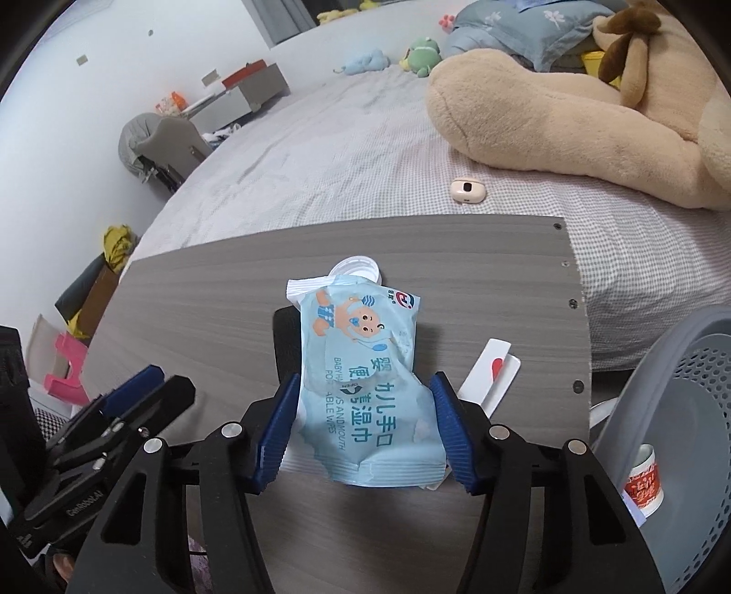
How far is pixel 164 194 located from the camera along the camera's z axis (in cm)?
149.6

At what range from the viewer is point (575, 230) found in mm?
282

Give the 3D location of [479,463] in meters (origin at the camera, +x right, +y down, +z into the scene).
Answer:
(0.031, 0.044, 0.065)

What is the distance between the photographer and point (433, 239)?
0.207 m

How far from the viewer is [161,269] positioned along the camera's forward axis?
372 millimetres

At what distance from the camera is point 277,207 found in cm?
51.9

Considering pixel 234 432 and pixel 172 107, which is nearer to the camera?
pixel 234 432

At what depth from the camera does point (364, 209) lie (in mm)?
418

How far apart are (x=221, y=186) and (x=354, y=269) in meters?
0.772

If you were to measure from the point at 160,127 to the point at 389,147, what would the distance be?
1362 mm

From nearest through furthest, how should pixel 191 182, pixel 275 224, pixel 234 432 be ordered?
pixel 234 432 → pixel 275 224 → pixel 191 182

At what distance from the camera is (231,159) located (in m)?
0.878

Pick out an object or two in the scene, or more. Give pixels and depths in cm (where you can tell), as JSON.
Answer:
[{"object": "white wrapper", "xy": [491, 375], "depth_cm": 12.9}, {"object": "red-printed cup", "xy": [644, 480]}, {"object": "light-blue wipes packet", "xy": [366, 389], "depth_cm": 10.2}, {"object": "white cap", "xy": [357, 266], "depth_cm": 20.9}, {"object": "grey basket", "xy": [676, 411]}]

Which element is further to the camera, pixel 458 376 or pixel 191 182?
pixel 191 182

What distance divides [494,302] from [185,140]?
1.688 m

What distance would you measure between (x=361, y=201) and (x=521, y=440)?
1.391ft

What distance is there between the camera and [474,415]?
85mm

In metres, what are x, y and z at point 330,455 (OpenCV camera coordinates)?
(-0.014, 0.058, 0.098)
